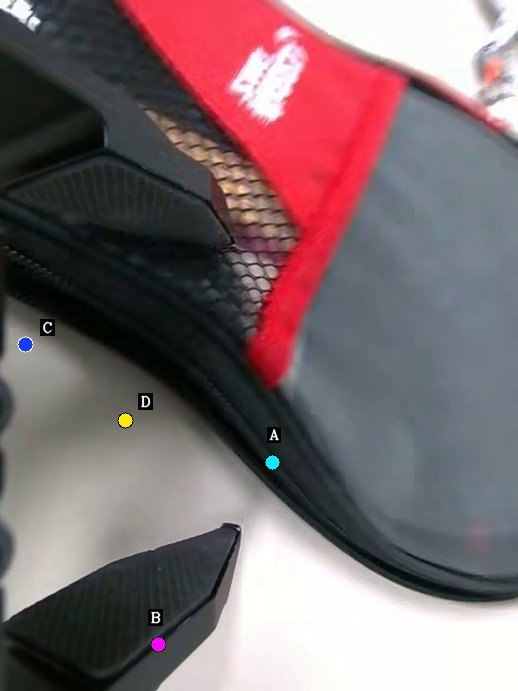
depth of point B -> The distance between the lens and point B is 65 millimetres.
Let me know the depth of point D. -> Point D sits 110 millimetres from the camera.
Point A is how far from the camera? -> The distance from the camera to point A comes out to 117 millimetres.
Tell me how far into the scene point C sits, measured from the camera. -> Measured from the camera, point C is 105 millimetres away.
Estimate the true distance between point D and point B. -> Point D and point B sit about 55 millimetres from each other.
